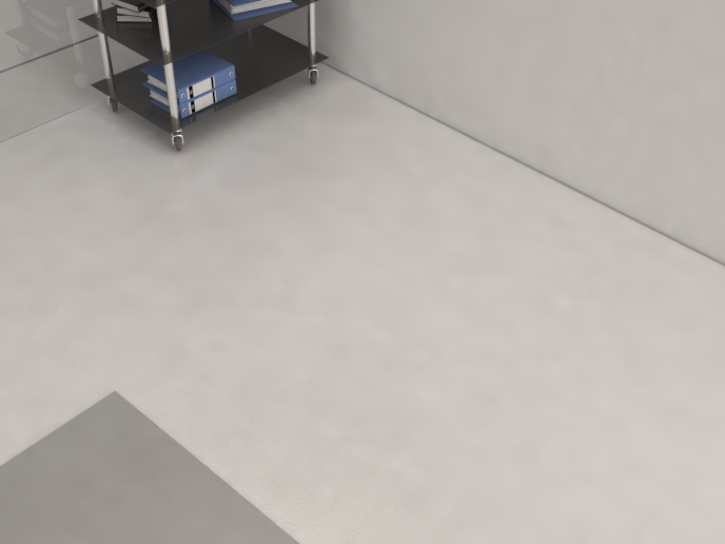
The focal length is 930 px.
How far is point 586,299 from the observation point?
141 inches

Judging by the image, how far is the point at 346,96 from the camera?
15.3ft

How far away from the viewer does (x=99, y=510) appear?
9.25 feet

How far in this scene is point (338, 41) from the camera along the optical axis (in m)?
4.75

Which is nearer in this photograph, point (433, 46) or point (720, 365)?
point (720, 365)

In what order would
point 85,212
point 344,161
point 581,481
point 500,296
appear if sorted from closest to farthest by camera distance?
1. point 581,481
2. point 500,296
3. point 85,212
4. point 344,161

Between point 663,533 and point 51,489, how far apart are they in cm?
186

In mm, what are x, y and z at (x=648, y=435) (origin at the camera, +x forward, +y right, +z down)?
(3078, 961, 551)

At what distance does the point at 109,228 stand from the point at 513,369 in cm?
172

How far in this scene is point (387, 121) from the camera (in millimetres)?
4496

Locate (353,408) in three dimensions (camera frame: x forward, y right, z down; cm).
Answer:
(314, -3, 46)

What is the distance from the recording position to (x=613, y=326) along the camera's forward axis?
11.4ft

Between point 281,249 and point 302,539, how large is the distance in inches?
52.7

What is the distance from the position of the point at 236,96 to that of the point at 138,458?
1969mm

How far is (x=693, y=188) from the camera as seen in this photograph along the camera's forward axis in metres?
3.70

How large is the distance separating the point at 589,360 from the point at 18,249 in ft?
7.29

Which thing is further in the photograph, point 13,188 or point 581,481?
point 13,188

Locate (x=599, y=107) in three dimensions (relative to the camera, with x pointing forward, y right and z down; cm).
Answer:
(383, 98, -68)

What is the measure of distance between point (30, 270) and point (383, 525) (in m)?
1.73

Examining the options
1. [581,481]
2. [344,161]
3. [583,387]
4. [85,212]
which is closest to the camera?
[581,481]

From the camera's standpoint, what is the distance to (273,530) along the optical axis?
2775 mm

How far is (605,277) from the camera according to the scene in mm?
3683

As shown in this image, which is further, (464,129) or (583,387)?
(464,129)
